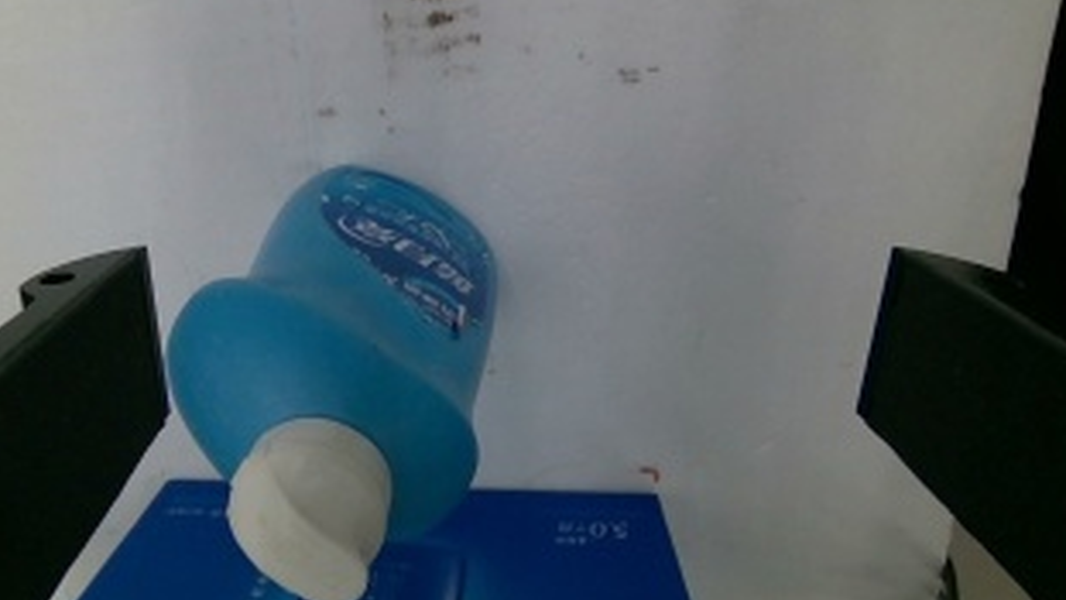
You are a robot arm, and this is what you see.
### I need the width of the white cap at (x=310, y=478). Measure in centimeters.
I'd estimate 3.2 cm.

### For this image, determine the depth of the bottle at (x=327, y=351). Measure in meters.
It's about 0.171 m away.

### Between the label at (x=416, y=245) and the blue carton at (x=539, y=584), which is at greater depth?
The blue carton is further.

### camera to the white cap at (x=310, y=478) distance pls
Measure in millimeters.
I'd say 145 mm.

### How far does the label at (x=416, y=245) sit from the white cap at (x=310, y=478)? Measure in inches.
Approximately 4.7 in.

